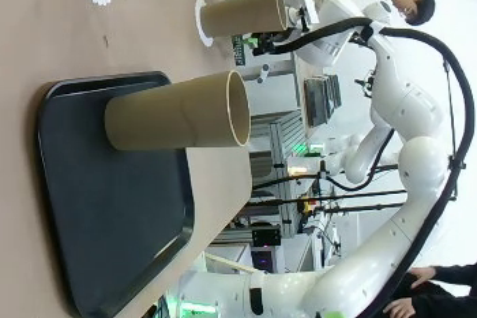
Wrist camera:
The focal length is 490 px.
Q: From this photo, how wide is the brown cup near [201, 112]? Roughly is fine. Reply in plain English.
A: Best guess: 71 mm.
Q: length the brown cup near [201, 112] please
Roughly is fine. Reply in plain English.
A: My estimate is 169 mm.
Q: What's the camera's distance to the brown cup near [201, 112]? Roughly is fine. Reply in plain English.
A: I'd estimate 520 mm.
Q: For this image, determine the depth of the black tray. Roughly is fine. Reply in plain English.
A: Roughly 594 mm.
